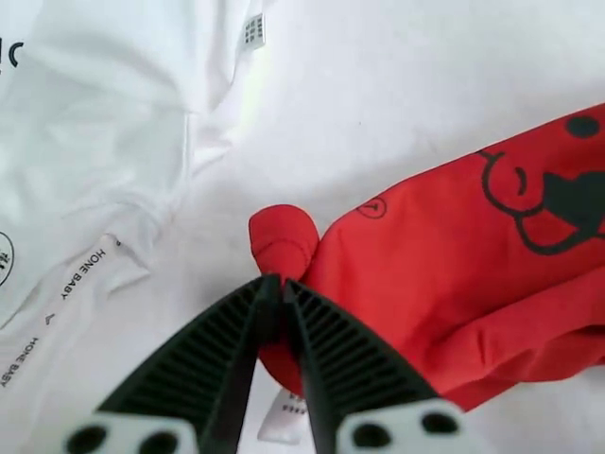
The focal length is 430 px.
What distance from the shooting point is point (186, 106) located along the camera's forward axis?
18.8 cm

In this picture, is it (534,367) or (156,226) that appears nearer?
(534,367)

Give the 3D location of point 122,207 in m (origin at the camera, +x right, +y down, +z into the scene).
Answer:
(-0.082, -0.009, 0.195)

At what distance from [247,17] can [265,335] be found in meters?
0.138

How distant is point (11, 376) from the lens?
19.6 cm

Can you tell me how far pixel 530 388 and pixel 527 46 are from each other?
154 millimetres

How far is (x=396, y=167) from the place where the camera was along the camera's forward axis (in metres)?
0.199

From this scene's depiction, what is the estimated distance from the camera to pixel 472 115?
0.651ft

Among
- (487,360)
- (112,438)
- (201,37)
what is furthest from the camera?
(201,37)

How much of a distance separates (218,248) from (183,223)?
0.069ft

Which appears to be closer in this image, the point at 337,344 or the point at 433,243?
the point at 337,344

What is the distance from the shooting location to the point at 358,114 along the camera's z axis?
203mm

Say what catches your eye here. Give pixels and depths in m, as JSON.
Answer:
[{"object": "small grey tag", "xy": [253, 29], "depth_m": 0.181}, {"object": "black drawing", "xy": [547, 203], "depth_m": 0.172}]

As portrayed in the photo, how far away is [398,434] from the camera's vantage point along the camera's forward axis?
0.238 ft

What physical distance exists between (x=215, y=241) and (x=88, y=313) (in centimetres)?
6.8

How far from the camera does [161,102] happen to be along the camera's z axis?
0.190 metres

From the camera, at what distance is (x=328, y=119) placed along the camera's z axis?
0.204 metres

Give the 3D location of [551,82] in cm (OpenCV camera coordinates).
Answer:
(11.5, -6.7, 19.8)
